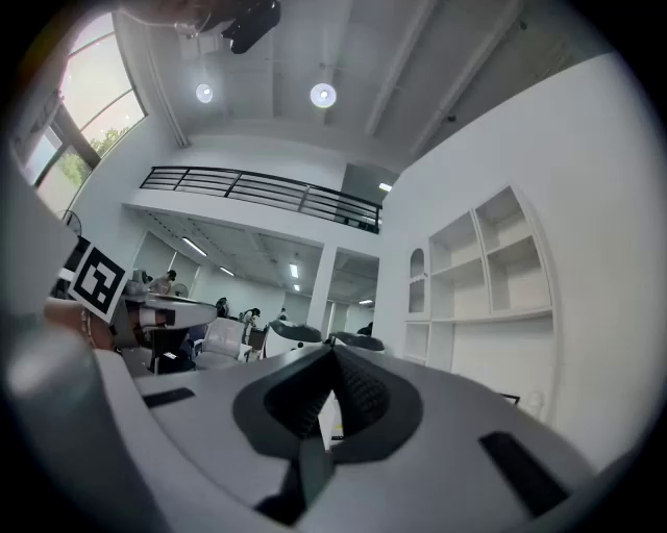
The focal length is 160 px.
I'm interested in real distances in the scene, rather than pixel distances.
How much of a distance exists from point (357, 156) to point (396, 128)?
1.610 m

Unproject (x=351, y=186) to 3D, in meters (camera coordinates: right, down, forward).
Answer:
(0.463, -2.402, 4.331)

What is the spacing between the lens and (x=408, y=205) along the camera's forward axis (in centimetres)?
202.8

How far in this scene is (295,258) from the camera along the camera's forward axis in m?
3.902

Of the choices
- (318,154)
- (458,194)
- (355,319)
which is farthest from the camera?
(355,319)

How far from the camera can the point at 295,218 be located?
8.248 feet

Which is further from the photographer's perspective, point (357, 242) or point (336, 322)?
point (336, 322)

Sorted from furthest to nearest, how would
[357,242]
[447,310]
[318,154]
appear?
[318,154] → [357,242] → [447,310]

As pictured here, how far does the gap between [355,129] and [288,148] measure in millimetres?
2127

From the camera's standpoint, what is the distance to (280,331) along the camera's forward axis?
130.1 cm

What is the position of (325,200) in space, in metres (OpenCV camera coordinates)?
(-0.213, -1.378, 3.049)

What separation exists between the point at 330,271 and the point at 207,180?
3.390 meters

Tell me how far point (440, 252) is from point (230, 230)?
376.3cm

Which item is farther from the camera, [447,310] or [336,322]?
[336,322]

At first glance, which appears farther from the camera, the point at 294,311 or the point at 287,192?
the point at 294,311

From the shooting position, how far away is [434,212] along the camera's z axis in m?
1.434

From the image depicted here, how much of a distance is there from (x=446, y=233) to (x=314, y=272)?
3.709m

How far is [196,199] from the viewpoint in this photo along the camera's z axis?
2.224m

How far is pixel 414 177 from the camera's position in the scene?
77.81 inches

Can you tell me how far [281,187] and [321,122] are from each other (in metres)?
2.938

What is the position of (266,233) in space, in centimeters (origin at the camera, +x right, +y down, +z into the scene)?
(-118.4, -57.8, 249.7)

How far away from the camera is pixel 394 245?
7.253 feet

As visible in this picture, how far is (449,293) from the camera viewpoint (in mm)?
1010
